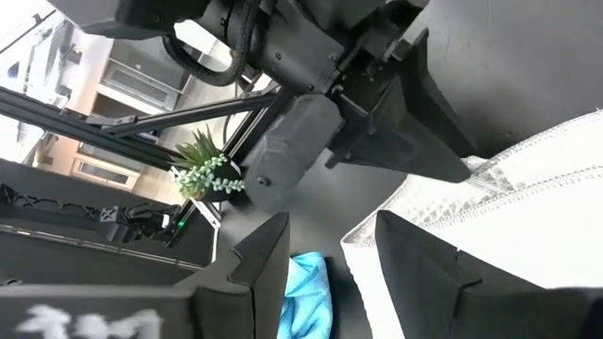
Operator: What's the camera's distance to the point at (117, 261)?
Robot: 80.6 inches.
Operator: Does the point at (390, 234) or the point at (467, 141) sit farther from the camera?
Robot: The point at (467, 141).
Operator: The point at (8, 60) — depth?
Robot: 135.0 inches.
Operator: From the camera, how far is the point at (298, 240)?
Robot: 13.7 inches.
